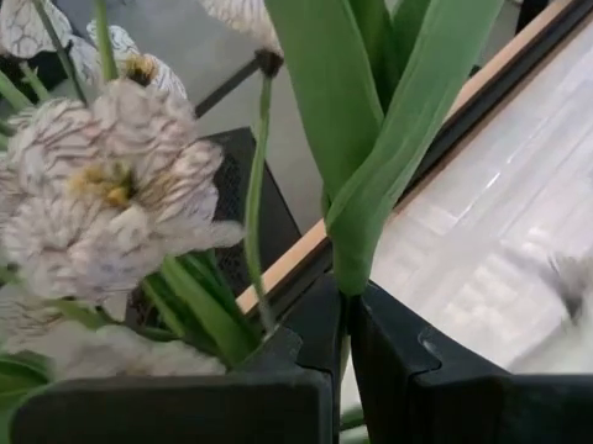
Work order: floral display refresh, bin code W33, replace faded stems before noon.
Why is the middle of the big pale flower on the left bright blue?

The middle of that flower isn't blue; it is yellow.

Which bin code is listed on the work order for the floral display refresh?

The bin code listed is W33.

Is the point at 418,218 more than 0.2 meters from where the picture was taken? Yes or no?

Yes.

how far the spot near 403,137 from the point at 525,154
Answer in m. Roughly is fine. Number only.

0.35

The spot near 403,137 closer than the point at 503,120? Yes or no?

Yes.

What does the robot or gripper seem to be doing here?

Handling flowers, gripping one by its stem

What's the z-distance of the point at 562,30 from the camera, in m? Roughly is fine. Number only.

0.42

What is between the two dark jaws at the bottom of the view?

A green plant stem is between the two dark jaws, with broad leaves rising above it.

